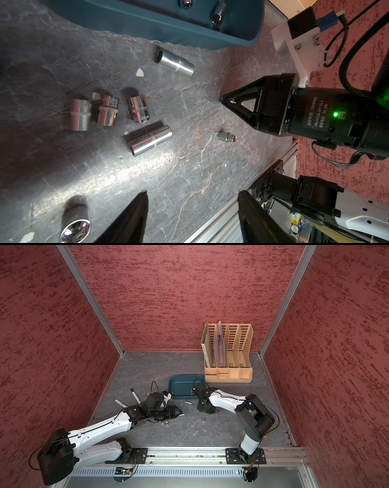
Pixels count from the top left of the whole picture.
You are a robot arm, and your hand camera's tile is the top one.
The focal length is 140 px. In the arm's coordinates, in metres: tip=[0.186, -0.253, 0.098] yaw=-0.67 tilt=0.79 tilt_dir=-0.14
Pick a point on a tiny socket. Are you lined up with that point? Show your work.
Tiny socket: pixel (227, 137)
Spot straight below the gripper: (143, 160)
Offset right in the picture ≈ 0.138 m
Offset up in the picture ≈ 0.009 m
Picture right, in the arm's axes = (cos(yaw), sin(yaw)) = (cos(-0.67), sin(-0.67)) = (0.784, -0.621)
Picture up, in the arm's axes = (-sin(yaw), cos(yaw)) = (0.621, 0.784)
Move = offset right × picture right + offset up × picture up = 0.138 × (0.784, -0.621) + 0.009 × (0.621, 0.784) = (0.114, -0.079) m
New position = tip + move = (0.186, -0.253) + (0.114, -0.079) = (0.300, -0.332) m
Distance to move = √(0.114² + (-0.079)²) = 0.139 m
Lined up (within 0.02 m)? 0.139 ≥ 0.02, so no
